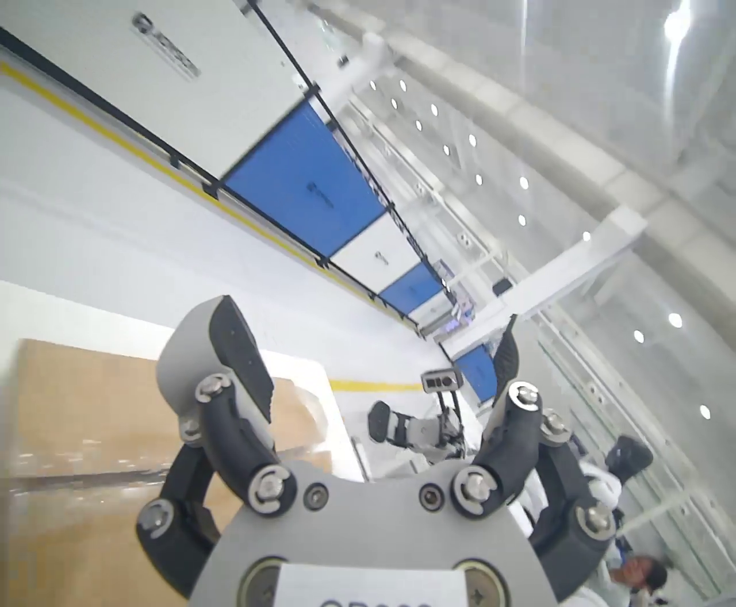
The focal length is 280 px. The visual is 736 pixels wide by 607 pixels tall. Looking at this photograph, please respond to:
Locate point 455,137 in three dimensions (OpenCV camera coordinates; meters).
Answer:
(1.705, -3.444, 5.553)

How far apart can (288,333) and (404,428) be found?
5.484 ft

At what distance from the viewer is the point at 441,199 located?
231.65 inches

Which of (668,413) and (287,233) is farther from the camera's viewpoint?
(668,413)

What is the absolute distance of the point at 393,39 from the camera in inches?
203.78

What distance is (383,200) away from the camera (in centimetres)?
288.1

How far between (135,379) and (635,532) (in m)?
7.60

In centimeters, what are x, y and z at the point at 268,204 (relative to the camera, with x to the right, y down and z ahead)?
(-92.1, -89.7, 241.6)

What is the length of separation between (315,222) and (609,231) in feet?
13.67

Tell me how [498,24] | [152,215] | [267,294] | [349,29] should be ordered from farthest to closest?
[349,29], [498,24], [267,294], [152,215]

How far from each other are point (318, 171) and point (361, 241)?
1.02 metres

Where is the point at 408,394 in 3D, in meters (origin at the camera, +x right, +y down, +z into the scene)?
(0.461, 1.133, 3.490)

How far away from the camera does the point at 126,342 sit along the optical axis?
0.41 m

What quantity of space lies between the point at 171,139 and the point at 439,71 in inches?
201.65

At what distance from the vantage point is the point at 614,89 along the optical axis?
3.24 meters

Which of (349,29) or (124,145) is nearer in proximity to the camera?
(124,145)

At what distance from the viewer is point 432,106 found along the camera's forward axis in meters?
5.59

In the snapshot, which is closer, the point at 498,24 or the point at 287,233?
the point at 287,233

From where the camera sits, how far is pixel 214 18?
1.38 meters

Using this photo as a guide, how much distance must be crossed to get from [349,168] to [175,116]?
1.31 metres

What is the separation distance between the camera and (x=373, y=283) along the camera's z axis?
13.127 feet

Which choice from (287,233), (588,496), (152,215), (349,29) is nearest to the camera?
(588,496)

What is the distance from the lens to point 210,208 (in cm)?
201.8
